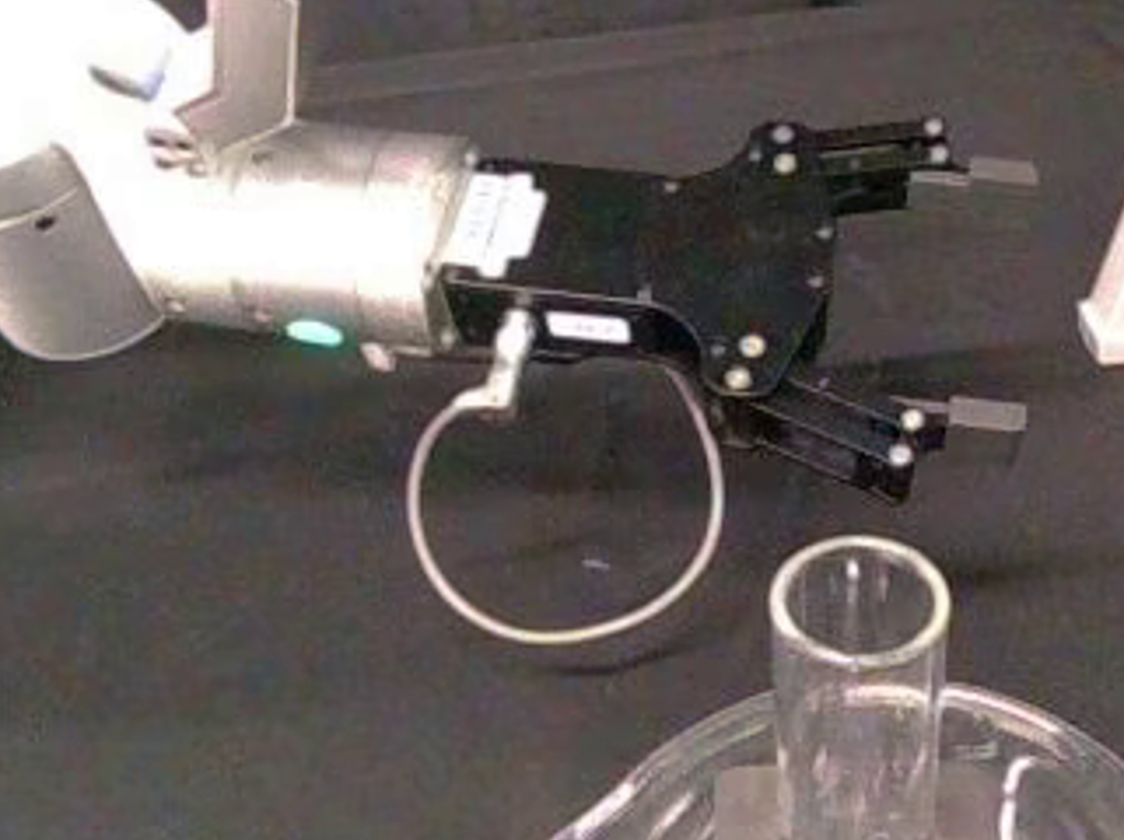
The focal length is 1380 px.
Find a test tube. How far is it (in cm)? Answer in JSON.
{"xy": [863, 607], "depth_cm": 14.0}
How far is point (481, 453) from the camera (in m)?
0.473
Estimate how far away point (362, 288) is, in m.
0.350
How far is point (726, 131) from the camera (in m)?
0.659
